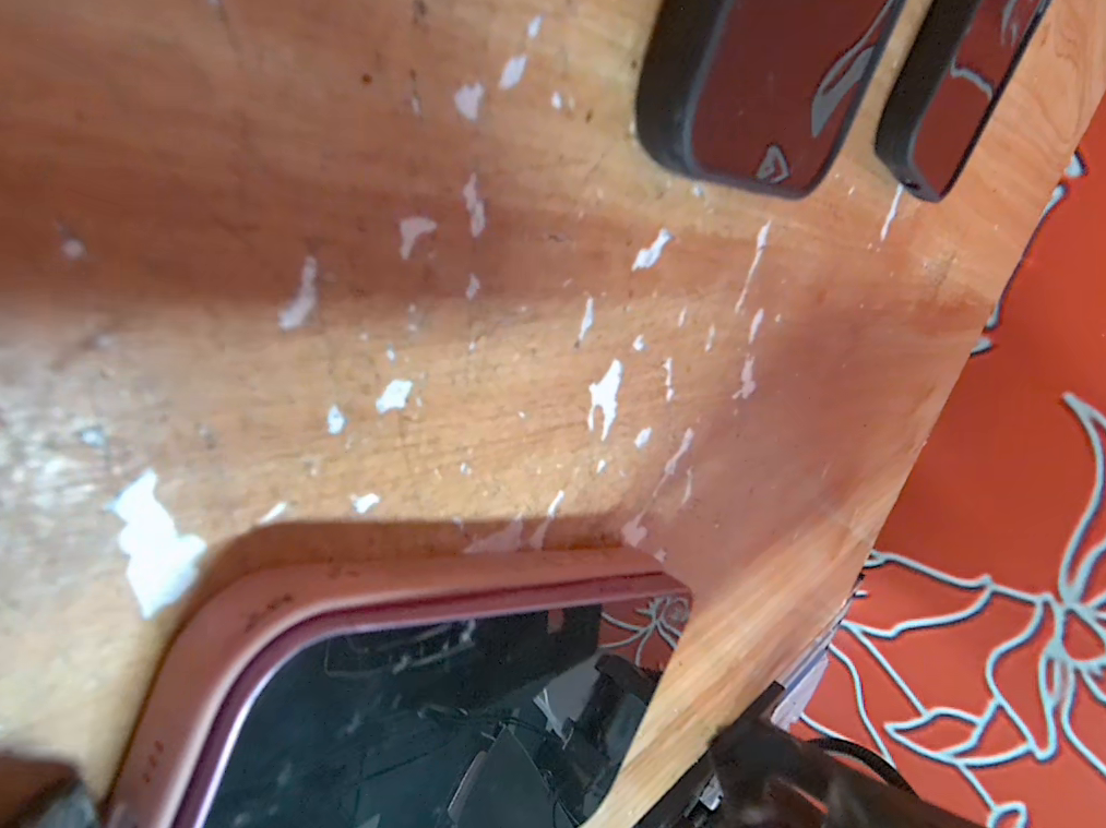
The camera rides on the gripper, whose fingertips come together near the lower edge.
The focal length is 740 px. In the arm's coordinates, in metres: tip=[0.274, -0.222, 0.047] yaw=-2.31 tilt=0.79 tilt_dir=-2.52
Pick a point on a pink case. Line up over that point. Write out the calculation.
Pink case: pixel (168, 672)
Spot straight below the gripper: (345, 711)
Gap right in the picture ≈ -0.017 m
Gap up in the picture ≈ 0.013 m
Picture right, in the arm's axes = (cos(yaw), sin(yaw)) = (cos(-2.31), sin(-2.31)) = (-0.674, -0.739)
Picture up, in the arm's axes = (-sin(yaw), cos(yaw)) = (0.739, -0.674)
Move = gap right * picture right + gap up * picture up = -0.017 * (-0.674, -0.739) + 0.013 * (0.739, -0.674) = (0.021, 0.004) m
New position = tip + move = (0.274, -0.222) + (0.021, 0.004) = (0.295, -0.218) m
Distance to move = sqrt(0.021^2 + 0.004^2) = 0.021 m
Already lined up (within 0.02 m)? 0.021 >= 0.02, so no
